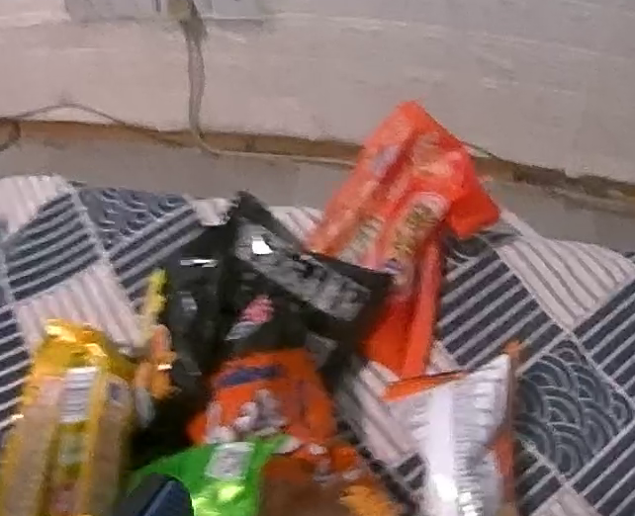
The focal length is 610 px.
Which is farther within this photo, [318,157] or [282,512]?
[318,157]

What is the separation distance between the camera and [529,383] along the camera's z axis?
13.78 inches

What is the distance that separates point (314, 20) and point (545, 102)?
1.161 ft

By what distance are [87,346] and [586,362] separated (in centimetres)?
30.1

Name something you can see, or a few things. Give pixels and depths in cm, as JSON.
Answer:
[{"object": "orange-red pack", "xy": [404, 210], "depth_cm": 36.0}, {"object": "black pack", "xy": [270, 279], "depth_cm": 34.8}, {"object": "white-orange pack", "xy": [478, 496], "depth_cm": 25.2}, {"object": "long yellow pack", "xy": [57, 457], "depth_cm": 29.1}]

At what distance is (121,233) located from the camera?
0.409 metres

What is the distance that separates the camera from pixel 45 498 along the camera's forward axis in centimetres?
27.9

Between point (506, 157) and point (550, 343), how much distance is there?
2.045ft

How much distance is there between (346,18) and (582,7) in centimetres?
31.8

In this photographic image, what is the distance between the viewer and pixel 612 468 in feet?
1.020

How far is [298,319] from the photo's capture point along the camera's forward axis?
30.5 centimetres

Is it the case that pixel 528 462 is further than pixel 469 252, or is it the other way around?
pixel 469 252

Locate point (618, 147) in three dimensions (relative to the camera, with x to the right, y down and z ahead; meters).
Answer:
(0.455, -0.180, 0.851)

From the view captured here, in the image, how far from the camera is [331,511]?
9.52 inches

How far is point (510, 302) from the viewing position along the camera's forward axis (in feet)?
1.230

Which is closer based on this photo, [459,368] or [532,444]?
[532,444]

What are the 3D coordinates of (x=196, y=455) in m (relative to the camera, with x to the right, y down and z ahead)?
(-0.052, 0.079, 0.240)

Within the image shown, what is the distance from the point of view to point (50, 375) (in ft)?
1.062
